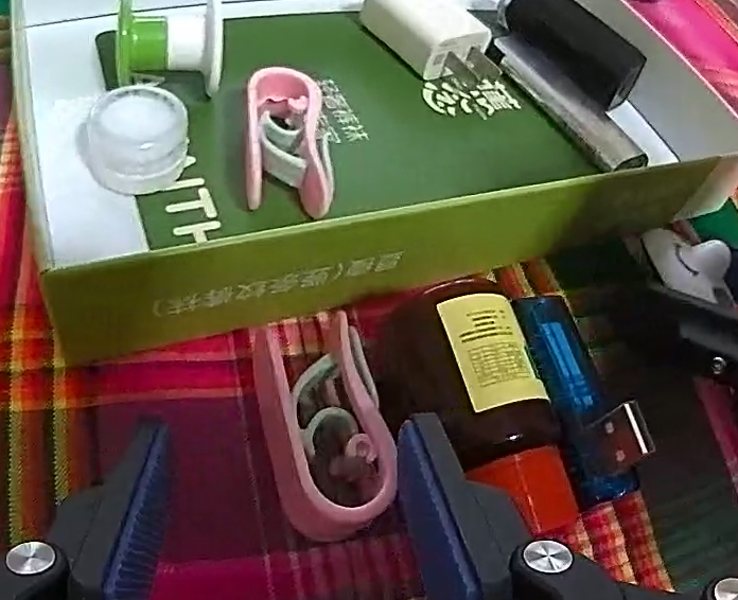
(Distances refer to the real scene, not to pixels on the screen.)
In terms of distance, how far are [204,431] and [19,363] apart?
0.05m

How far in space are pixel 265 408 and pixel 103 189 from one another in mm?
76

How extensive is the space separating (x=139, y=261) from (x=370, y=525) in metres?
0.07

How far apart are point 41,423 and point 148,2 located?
16.4 centimetres

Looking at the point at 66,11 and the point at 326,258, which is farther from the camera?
the point at 66,11

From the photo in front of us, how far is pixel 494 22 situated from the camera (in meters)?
0.27

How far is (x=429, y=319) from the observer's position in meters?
0.14

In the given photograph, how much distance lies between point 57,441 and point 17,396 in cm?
1.4

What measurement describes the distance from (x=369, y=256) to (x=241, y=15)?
0.13 m

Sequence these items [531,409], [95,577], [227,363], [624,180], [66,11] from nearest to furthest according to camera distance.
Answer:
[95,577], [531,409], [227,363], [624,180], [66,11]

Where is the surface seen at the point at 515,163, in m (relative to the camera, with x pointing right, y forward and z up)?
(0.050, 0.215, 0.045)

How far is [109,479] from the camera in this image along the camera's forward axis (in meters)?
0.09

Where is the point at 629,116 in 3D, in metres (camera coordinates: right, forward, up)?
(0.112, 0.254, 0.075)

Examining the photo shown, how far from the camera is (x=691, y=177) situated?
193 mm

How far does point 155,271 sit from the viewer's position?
0.12 metres

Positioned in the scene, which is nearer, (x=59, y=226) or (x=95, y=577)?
(x=95, y=577)

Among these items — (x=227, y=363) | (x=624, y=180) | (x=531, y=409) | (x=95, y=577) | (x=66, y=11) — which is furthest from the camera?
(x=66, y=11)

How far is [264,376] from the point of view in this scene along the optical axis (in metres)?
0.14

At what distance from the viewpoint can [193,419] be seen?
0.14 metres

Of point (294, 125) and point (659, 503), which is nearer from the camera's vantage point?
point (659, 503)

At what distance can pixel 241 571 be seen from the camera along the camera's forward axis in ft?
0.40

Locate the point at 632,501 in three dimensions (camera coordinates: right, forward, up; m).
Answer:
(0.069, 0.153, -0.052)

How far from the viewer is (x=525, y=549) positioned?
3.28 inches
